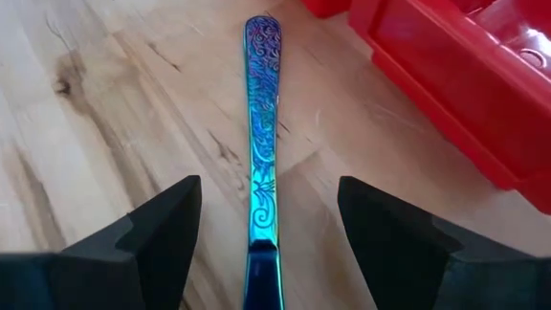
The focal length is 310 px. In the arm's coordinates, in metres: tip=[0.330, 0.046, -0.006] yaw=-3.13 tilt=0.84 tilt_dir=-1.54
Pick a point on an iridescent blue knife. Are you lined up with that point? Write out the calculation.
Iridescent blue knife: at (261, 120)
Where the gripper would land if lowered straight down: (271, 199)
Gap right in the image: about -0.003 m
Gap up in the image: about 0.035 m
Image right, in the arm's axes = (cos(yaw), sin(yaw)) = (cos(-3.13), sin(-3.13)) = (-1.000, -0.012)
Image up, in the arm's axes = (-sin(yaw), cos(yaw)) = (0.012, -1.000)
Move = gap right * image right + gap up * image up = -0.003 * (-1.000, -0.012) + 0.035 * (0.012, -1.000) = (0.003, -0.035) m
Goal = tip + move = (0.330, 0.046) + (0.003, -0.035) = (0.333, 0.011) m
Distance to move = sqrt(0.003^2 + (-0.035)^2) = 0.035 m
Lined up (within 0.02 m)? 0.035 >= 0.02, so no
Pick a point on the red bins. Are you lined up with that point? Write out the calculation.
Red bins: at (455, 53)
Where the gripper would land if lowered straight down: (271, 199)
Gap right in the image: about 0.058 m
Gap up in the image: about 0.035 m
Image right, in the arm's axes = (cos(yaw), sin(yaw)) = (cos(-3.13), sin(-3.13)) = (-1.000, -0.012)
Image up, in the arm's axes = (-sin(yaw), cos(yaw)) = (0.012, -1.000)
Move = gap right * image right + gap up * image up = 0.058 * (-1.000, -0.012) + 0.035 * (0.012, -1.000) = (-0.058, -0.036) m
Goal = tip + move = (0.330, 0.046) + (-0.058, -0.036) = (0.272, 0.010) m
Distance to move = sqrt((-0.058)^2 + (-0.036)^2) = 0.068 m
Lined up (within 0.02 m)? 0.068 >= 0.02, so no
